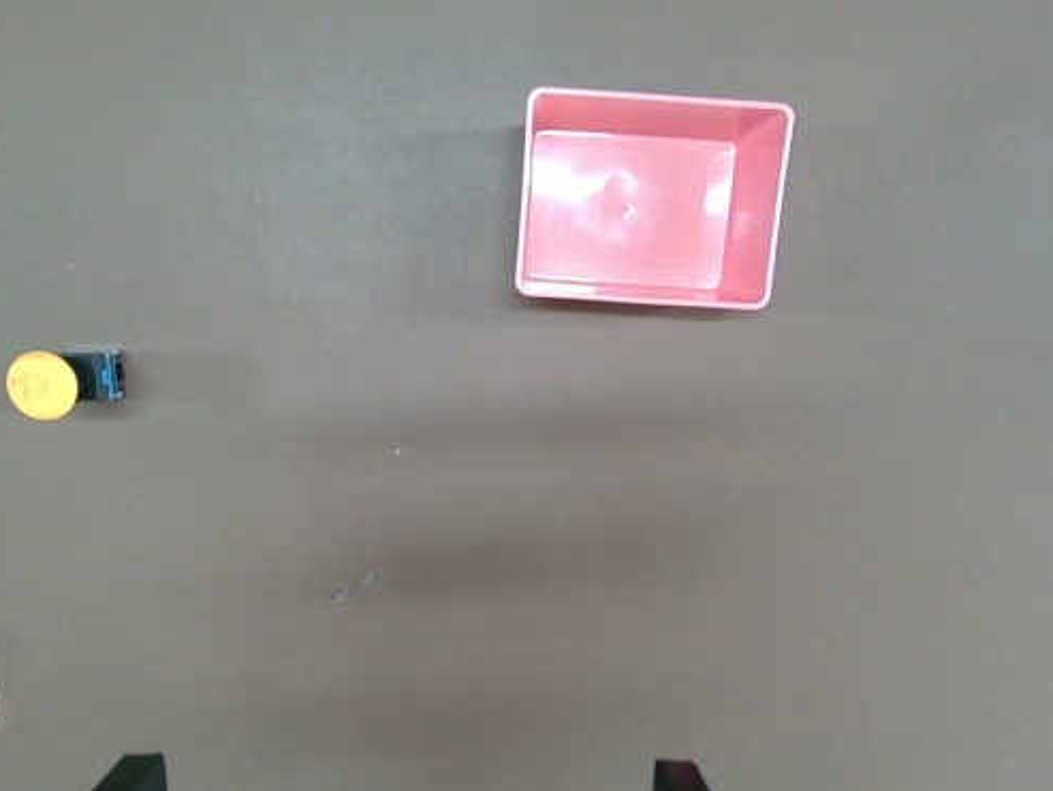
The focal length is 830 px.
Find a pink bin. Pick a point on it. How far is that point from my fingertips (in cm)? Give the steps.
Where the fingertips would meet: at (418, 781), depth ≈ 16.4 cm
Pink bin: at (650, 199), depth ≈ 51.7 cm
Ahead = object depth - fingertip depth = 51.7 - 16.4 = 35.3 cm
Right of the fingertips ≈ 12.2 cm
Down from the fingertips ≈ -23.5 cm
Distance = √(ahead² + right² + down²) = √(35.3² + 12.2² + (-23.5)²) = 44.1 cm
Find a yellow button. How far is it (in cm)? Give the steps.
Pixel: (43, 385)
Edges: (7, 385), (77, 385)
Apparent size = 77 - 7 = 70 px
True size ≈ 3.9 cm
Distance from the camera = focal length × true size / apparent size = 830 × 3.9 / 70 = 46.2 cm
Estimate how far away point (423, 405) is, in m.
0.546
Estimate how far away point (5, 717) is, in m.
0.596
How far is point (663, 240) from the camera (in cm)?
52.3
